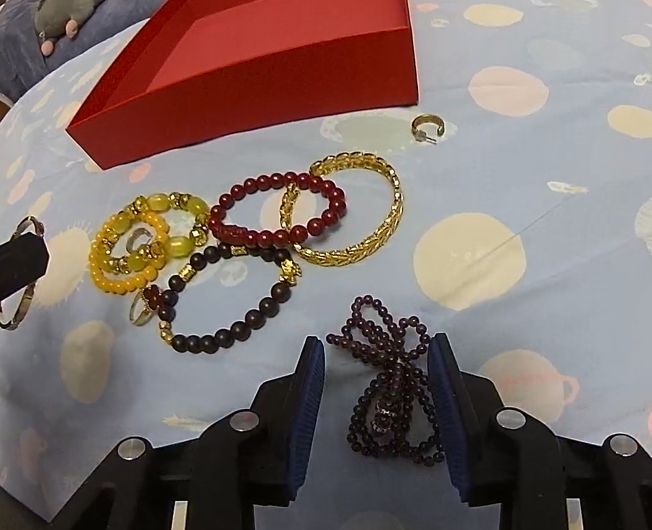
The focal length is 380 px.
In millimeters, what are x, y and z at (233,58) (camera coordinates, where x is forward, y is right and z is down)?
(282, -83, -170)

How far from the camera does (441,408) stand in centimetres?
9.3

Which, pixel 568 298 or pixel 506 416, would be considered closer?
pixel 506 416

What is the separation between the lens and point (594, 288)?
0.12 meters

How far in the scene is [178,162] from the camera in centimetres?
23.0

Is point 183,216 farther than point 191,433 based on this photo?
Yes

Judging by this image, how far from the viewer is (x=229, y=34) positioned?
312 mm

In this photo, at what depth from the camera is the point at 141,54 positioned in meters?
0.29

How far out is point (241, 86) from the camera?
0.19 m

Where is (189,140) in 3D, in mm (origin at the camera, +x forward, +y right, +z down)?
(231, -91, -80)

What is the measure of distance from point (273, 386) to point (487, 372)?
0.07 metres

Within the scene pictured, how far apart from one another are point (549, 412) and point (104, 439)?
195 mm

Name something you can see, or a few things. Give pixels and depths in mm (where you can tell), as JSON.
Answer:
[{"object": "small ring", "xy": [426, 125]}, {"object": "black bead bracelet", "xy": [237, 326]}, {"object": "empty red box", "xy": [274, 85], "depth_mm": 191}, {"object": "tangled purple bead string", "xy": [394, 395]}, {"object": "dark red bead bracelet", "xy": [274, 209]}, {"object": "gold chain bracelet", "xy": [376, 237]}]

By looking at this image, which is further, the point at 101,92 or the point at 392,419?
the point at 101,92

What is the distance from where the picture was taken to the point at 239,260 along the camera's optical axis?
0.18 m

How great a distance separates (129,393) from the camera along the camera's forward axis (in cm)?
16.1

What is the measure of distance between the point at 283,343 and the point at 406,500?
7.7cm

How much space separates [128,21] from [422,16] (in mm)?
948
